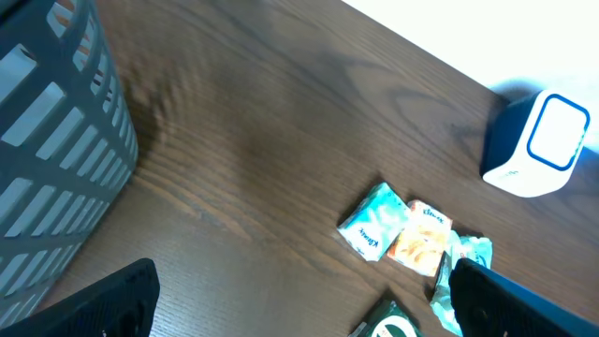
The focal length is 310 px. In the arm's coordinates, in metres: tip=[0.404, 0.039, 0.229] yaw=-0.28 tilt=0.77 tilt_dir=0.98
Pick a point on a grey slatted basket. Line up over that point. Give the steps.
Grey slatted basket: at (67, 132)
Where the gripper would land: (234, 258)
Offset right in the picture ≈ -0.103 m
Offset up in the picture ≈ 0.066 m
Picture right, in the arm's axes = (cos(yaw), sin(yaw)) = (cos(-0.28), sin(-0.28)) = (0.961, -0.276)
Picture up, in the arm's axes = (-sin(yaw), cos(yaw)) = (0.276, 0.961)
Move = offset right · picture right + offset up · picture up = -0.103 · (0.961, -0.276) + 0.066 · (0.276, 0.961) = (-0.081, 0.092) m
New position = tip + move = (0.404, 0.039) + (-0.081, 0.092) = (0.323, 0.131) m
Length of the move = √((-0.081)² + 0.092²) = 0.123 m
Already lined up (within 0.02 m)? 0.123 ≥ 0.02, so no
